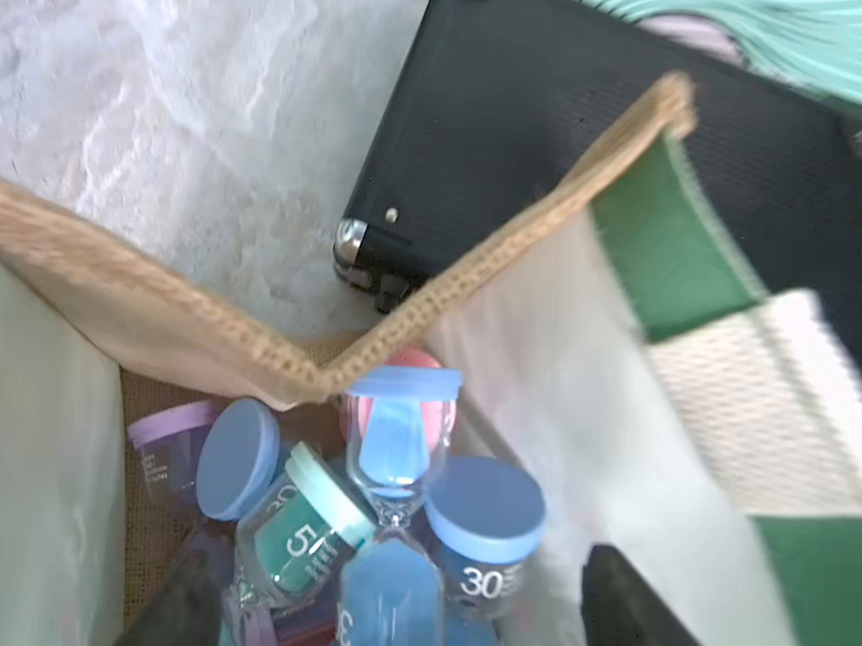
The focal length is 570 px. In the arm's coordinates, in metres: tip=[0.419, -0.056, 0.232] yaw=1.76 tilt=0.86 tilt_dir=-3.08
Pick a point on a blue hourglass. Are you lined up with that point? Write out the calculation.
Blue hourglass: at (390, 599)
Where the gripper would land if lowered vertically: (353, 525)
Gap right in the picture ≈ 0.012 m
Gap up in the picture ≈ -0.020 m
Picture right, in the arm's axes = (cos(yaw), sin(yaw)) = (cos(1.76), sin(1.76)) = (-0.188, 0.982)
Picture up, in the arm's axes = (-sin(yaw), cos(yaw)) = (-0.982, -0.188)
Move = gap right * picture right + gap up * picture up = 0.012 * (-0.188, 0.982) + (-0.020) * (-0.982, -0.188) = (0.017, 0.016) m
Goal = tip + move = (0.419, -0.056) + (0.017, 0.016) = (0.436, -0.040) m
Distance to move = sqrt(0.017^2 + 0.016^2) = 0.023 m
Lined up (within 0.02 m)? 0.023 >= 0.02, so no
